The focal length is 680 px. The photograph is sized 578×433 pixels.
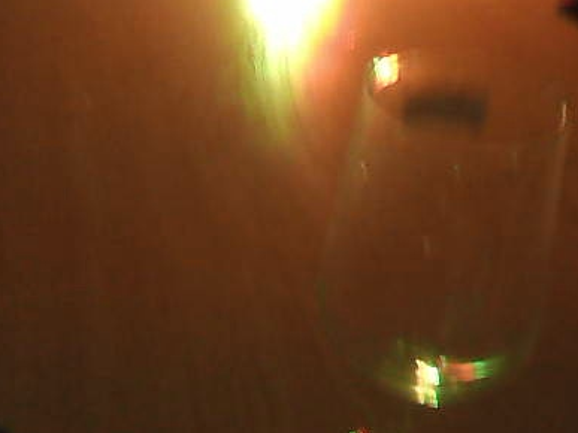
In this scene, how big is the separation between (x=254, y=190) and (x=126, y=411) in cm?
20.2

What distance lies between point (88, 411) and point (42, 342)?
59mm

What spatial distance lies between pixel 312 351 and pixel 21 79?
41.3 cm

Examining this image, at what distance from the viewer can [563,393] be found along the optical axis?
0.38 m

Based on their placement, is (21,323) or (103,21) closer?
(21,323)

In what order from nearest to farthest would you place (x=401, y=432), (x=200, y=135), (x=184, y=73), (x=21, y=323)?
(x=401, y=432) → (x=21, y=323) → (x=200, y=135) → (x=184, y=73)

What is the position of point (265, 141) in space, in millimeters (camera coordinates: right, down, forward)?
(-20, -64, 574)

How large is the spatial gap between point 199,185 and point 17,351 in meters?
0.18

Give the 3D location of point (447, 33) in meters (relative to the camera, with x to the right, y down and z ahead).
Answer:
(0.179, -0.207, 0.748)

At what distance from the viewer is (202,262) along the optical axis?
1.506 feet

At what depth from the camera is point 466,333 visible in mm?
411

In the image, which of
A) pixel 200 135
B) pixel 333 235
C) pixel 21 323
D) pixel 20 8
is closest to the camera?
pixel 21 323

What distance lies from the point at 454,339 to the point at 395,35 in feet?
1.42

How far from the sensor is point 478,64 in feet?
2.27

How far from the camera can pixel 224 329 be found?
0.41 meters

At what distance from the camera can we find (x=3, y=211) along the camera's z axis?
499mm

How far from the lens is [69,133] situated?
0.58 m

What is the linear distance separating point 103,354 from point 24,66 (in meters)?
0.38

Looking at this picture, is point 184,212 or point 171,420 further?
point 184,212

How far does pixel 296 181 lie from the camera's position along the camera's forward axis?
52.9cm

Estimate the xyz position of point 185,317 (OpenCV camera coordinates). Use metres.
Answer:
(-0.062, 0.061, 0.421)

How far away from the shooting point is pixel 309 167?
0.54 metres

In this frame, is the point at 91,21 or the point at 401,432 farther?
the point at 91,21
